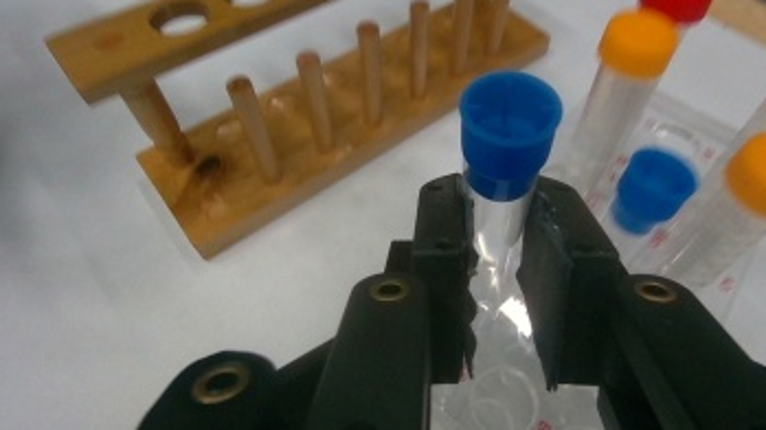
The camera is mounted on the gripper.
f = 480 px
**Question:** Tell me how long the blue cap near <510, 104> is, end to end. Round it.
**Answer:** Looks like 2 cm.

